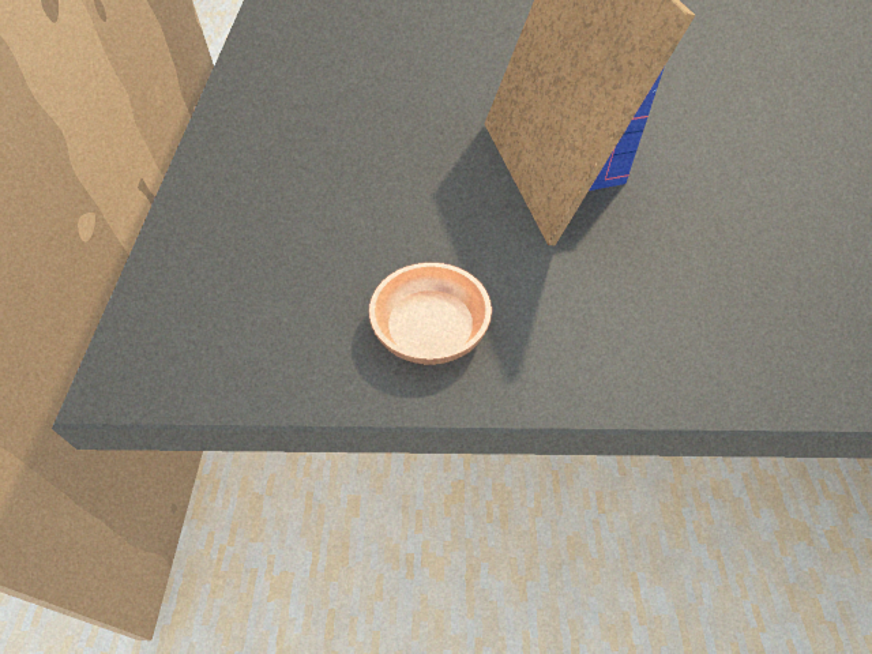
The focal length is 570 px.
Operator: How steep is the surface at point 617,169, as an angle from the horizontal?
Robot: 90°
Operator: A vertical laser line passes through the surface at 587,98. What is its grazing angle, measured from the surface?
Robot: 18°
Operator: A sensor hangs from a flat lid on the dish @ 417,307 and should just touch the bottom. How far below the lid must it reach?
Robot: 0.5 inches
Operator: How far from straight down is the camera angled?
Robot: 36°
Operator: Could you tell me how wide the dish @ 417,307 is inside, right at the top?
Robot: 2.4 inches
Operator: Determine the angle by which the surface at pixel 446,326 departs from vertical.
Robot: 90°
